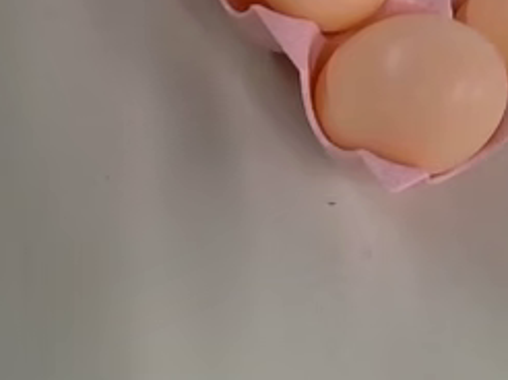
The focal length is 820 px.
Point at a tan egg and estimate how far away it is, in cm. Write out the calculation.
Position in the image: (414, 87)
Edges: (326, 62), (503, 113)
Apparent size = sqrt((503 - 326)^2 + (113 - 62)^2) = 184 px
True size ≈ 4.3 cm
Distance = focal length * true size / apparent size = 820 * 4.3 / 184 = 19.2 cm
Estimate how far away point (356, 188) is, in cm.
21.5
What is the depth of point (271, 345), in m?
0.180
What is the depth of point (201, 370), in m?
0.173
